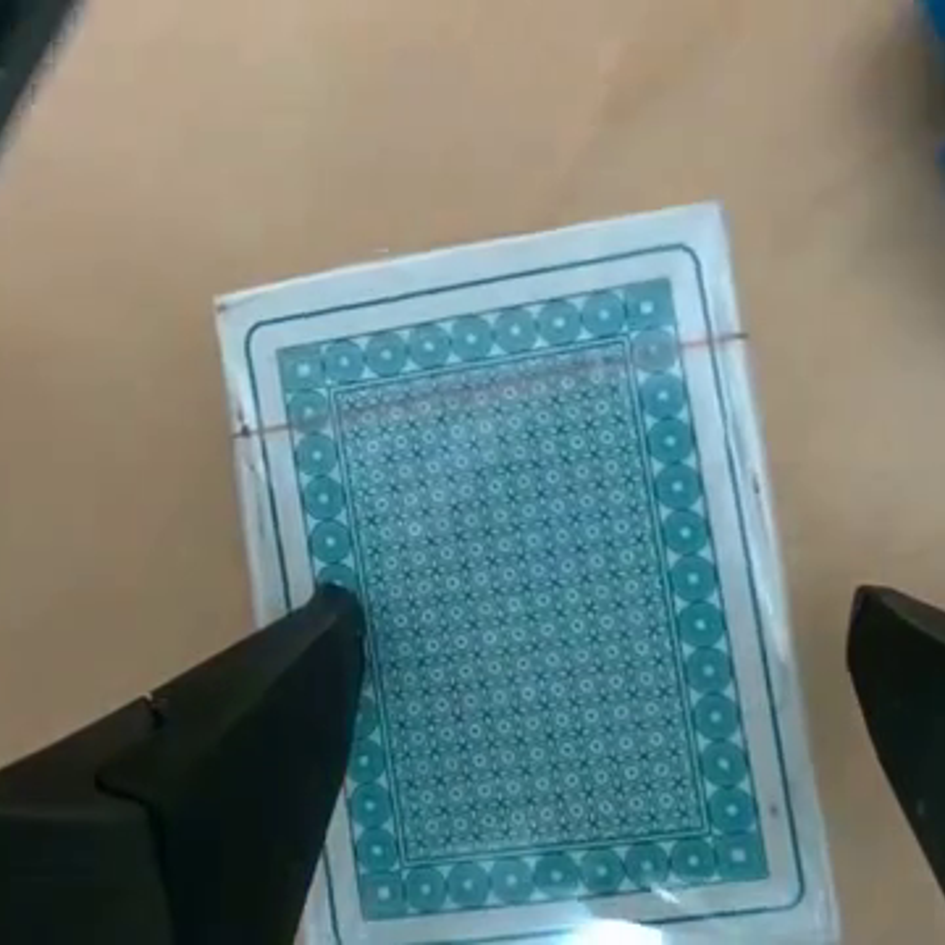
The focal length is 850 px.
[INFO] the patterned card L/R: Left.
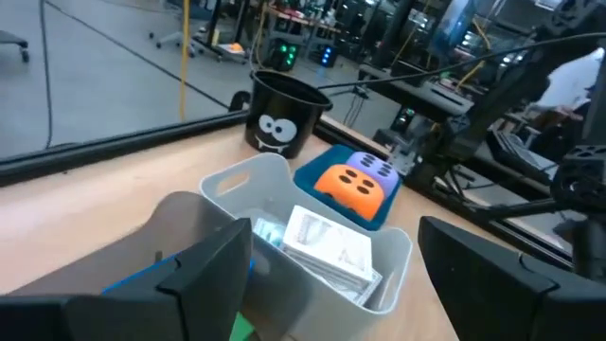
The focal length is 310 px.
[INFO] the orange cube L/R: Right.
